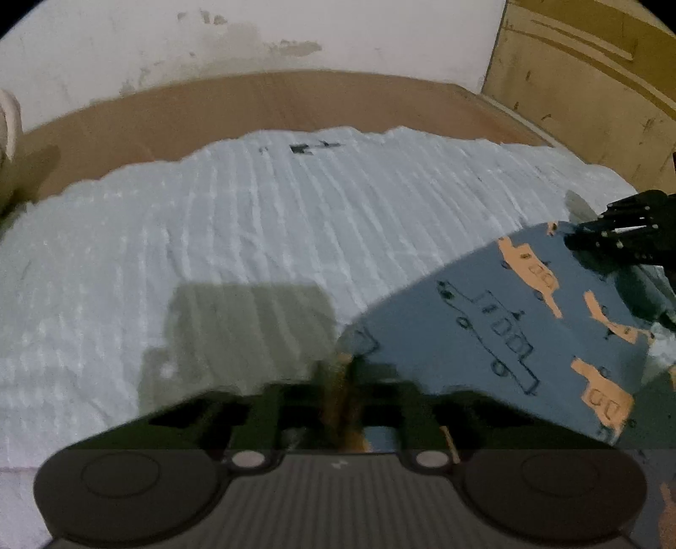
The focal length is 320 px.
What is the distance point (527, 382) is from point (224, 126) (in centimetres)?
59.5

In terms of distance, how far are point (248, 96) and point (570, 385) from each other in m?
0.807

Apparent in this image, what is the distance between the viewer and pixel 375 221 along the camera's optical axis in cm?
25.4

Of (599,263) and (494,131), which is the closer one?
(599,263)

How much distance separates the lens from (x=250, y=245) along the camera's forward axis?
0.727 feet

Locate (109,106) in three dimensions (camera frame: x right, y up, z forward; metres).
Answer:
(-0.690, 0.551, 0.615)

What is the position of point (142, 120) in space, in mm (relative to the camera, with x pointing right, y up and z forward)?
(-446, 382, 520)

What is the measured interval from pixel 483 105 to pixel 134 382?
1170 millimetres

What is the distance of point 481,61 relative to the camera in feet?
3.251

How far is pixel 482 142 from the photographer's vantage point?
0.398 metres

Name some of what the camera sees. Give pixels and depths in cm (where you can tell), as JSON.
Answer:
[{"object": "wooden panel", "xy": [592, 85]}, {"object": "pants", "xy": [499, 330], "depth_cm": 19.5}, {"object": "pale blue ribbed blanket", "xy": [254, 237], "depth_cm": 22.8}]

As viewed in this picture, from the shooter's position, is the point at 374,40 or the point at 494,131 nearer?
the point at 494,131

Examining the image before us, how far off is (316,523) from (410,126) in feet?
2.275

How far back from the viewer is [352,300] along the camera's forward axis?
0.202 metres

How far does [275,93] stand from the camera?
0.655 m

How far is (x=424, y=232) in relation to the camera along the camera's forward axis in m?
0.254

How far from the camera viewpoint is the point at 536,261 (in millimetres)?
243

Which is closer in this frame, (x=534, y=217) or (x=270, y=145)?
(x=534, y=217)
